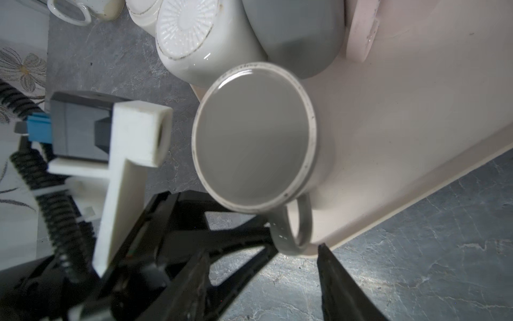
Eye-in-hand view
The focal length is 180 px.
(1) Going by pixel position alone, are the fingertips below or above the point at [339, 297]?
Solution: above
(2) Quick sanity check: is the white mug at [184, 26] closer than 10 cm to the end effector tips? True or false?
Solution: false
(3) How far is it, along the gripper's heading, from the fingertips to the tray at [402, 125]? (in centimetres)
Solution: 9.2 cm
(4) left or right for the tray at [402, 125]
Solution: right
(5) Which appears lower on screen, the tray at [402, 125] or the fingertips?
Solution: the fingertips
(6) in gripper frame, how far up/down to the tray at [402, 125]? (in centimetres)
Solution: up 3.9 cm
